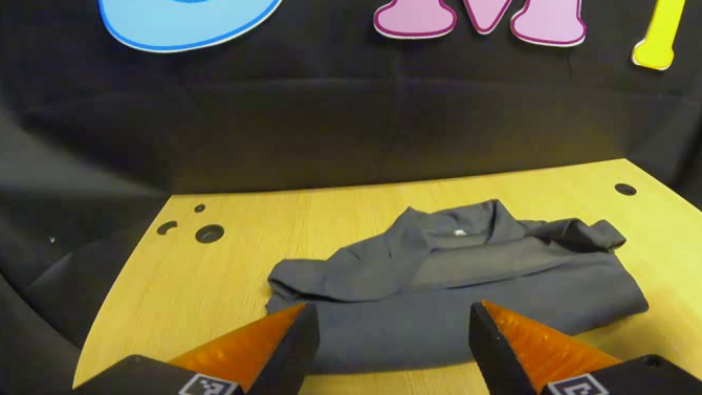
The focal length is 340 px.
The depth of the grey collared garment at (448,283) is 0.43 m.
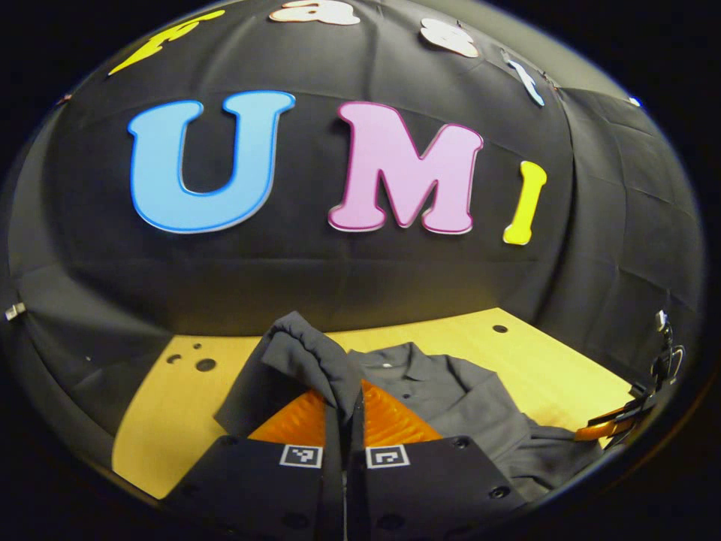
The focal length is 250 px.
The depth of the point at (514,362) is 0.49 m.
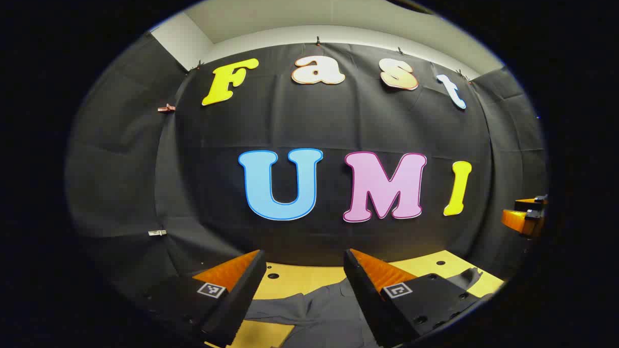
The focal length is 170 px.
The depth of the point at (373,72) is 0.57 m.
